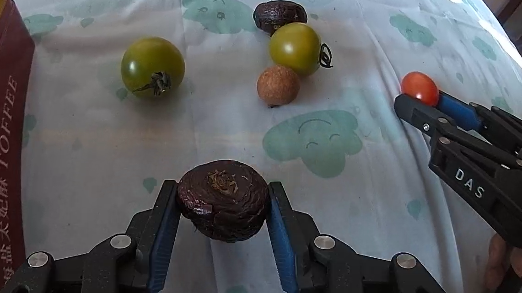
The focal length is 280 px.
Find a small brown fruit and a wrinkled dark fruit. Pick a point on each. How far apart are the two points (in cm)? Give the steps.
Small brown fruit: pixel (277, 85), depth: about 15.8 cm
Wrinkled dark fruit: pixel (223, 196), depth: about 10.3 cm
Gap across the image: about 5.7 cm
Depth gap = 15.8 - 10.3 = 5.5 cm
Total distance = sqrt(gap across the image^2 + depth gap^2) = sqrt(5.7^2 + 5.5^2) = 7.9 cm
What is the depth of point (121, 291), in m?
0.061
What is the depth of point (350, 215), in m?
0.142
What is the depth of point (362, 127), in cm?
17.3
